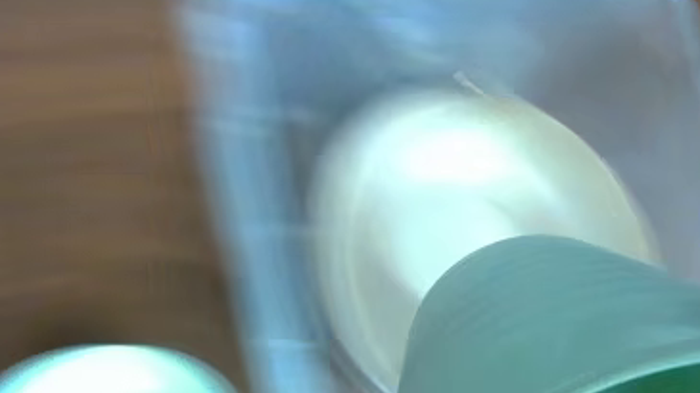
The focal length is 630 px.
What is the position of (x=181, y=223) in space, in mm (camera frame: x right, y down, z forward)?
(-93, 16, 354)

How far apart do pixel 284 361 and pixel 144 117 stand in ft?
0.52

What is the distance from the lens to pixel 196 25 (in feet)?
1.28

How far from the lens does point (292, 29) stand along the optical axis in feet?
1.36

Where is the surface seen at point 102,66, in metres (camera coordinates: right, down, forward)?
(-0.137, -0.072, 0.365)

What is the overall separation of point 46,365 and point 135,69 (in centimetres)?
17.4

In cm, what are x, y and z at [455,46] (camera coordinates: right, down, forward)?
(7.7, -10.7, 45.6)

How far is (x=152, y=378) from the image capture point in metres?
0.30

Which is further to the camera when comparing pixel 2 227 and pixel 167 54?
pixel 167 54

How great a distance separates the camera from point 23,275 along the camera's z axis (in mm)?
320

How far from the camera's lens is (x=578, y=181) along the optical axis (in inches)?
14.96

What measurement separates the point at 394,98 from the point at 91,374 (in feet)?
0.82

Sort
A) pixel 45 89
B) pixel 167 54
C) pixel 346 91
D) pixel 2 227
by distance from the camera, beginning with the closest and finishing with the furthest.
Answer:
1. pixel 2 227
2. pixel 45 89
3. pixel 167 54
4. pixel 346 91

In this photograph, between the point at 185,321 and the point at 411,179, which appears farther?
the point at 411,179

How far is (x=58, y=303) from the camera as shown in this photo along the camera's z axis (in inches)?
12.66

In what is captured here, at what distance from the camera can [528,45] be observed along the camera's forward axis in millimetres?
484

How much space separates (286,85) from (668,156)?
1.064 ft

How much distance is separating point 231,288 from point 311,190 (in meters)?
0.08

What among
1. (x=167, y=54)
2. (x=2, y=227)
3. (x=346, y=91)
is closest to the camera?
(x=2, y=227)

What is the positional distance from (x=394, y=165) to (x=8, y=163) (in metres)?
0.20

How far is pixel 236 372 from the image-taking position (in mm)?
340

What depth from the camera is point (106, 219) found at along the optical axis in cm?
34.2

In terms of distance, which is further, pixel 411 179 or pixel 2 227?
pixel 411 179
